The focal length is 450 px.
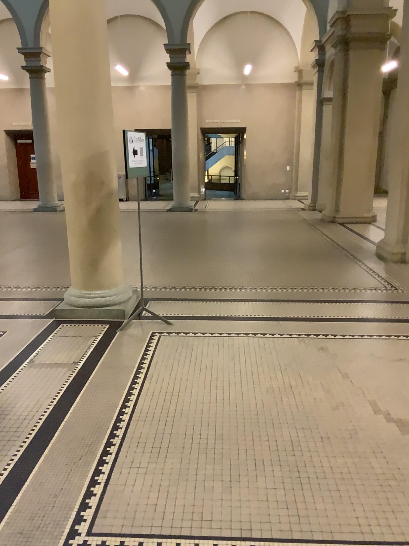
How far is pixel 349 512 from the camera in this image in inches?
81.3

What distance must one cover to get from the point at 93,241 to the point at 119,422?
2.23 meters

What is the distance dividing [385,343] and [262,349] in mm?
1075

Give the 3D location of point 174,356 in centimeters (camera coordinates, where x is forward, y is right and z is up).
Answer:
(368, -24, -73)

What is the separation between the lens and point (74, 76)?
4.12 m

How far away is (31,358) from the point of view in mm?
3652

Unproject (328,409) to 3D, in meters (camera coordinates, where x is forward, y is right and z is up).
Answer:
(2.88, 0.79, -0.91)

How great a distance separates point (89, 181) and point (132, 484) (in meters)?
2.95

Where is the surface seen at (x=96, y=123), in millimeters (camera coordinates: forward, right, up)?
(4301, -1026, 1362)

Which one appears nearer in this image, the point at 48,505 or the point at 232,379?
the point at 48,505

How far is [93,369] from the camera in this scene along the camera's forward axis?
345 cm

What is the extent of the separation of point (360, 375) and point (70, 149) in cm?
321

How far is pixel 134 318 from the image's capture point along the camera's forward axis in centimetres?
446

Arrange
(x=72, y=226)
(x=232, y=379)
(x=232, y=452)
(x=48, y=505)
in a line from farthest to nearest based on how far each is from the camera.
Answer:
(x=72, y=226) > (x=232, y=379) > (x=232, y=452) > (x=48, y=505)

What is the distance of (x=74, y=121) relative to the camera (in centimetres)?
421

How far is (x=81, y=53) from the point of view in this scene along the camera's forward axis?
13.4 ft

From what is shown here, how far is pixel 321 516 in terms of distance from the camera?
2041mm

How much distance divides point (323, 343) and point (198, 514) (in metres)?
2.17

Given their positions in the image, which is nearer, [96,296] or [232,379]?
[232,379]

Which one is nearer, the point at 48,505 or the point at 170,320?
the point at 48,505

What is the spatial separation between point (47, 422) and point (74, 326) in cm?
162

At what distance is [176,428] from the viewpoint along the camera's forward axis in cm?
270

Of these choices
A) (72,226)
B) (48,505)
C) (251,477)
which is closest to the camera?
(48,505)
